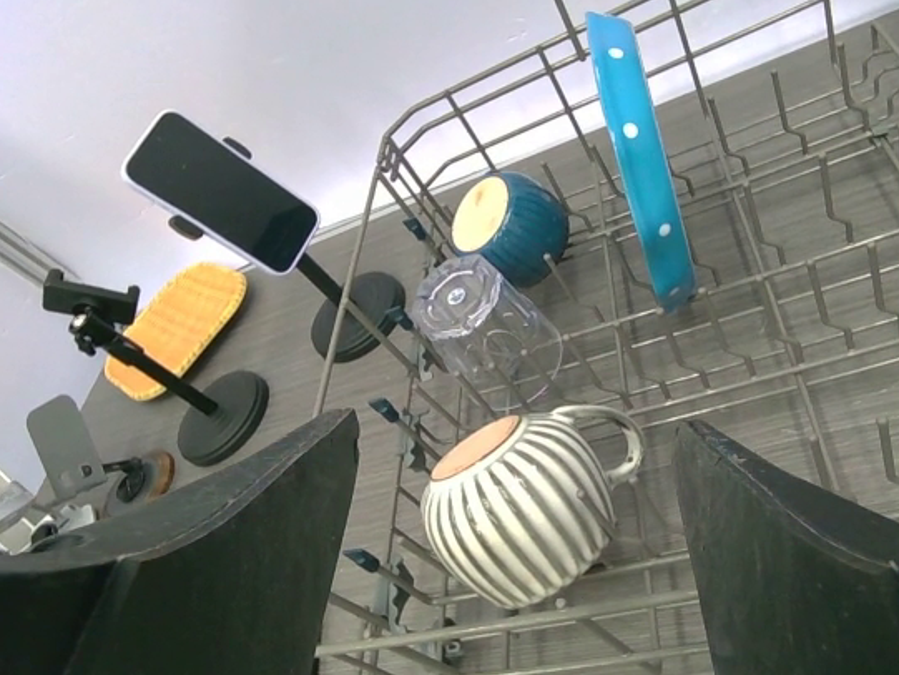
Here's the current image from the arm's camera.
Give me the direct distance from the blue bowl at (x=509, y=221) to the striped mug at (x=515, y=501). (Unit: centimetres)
Approx. 23.0cm.
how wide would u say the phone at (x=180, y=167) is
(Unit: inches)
Approx. 2.8in.
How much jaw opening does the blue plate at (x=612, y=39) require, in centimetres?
Approx. 2.5cm.
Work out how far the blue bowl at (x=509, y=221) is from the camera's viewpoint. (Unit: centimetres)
Approx. 46.8cm.
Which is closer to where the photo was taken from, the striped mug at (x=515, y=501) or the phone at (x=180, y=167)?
The striped mug.
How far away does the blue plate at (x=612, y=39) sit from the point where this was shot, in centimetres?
Approx. 35.4cm.
